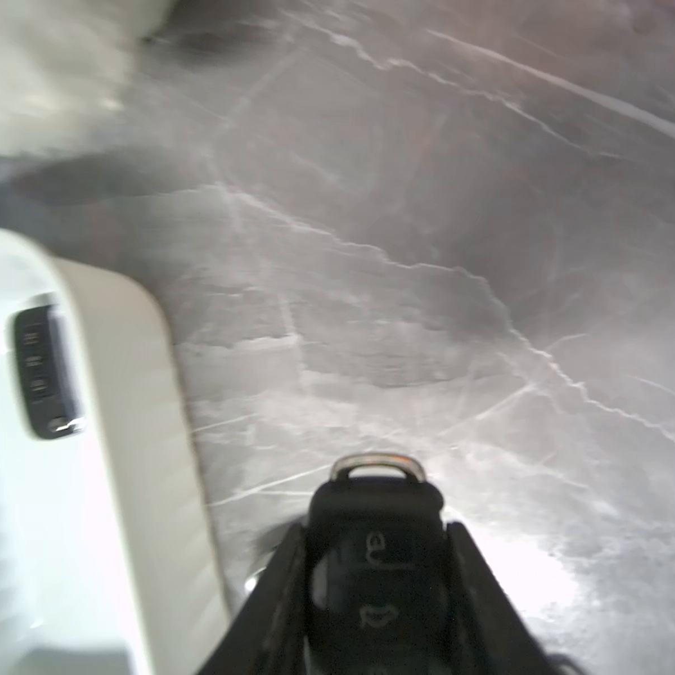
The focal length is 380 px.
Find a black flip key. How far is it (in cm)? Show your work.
Location: (377, 540)
Edges: (307, 564), (446, 564)
Apparent span = 446 − 307 = 139 px
Physical span ≈ 2.8 cm
Depth = focal length × physical span ÷ apparent span = 380 × 2.8 ÷ 139 = 7.7 cm
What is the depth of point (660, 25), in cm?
16.3
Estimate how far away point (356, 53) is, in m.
0.19
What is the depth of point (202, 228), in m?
0.20
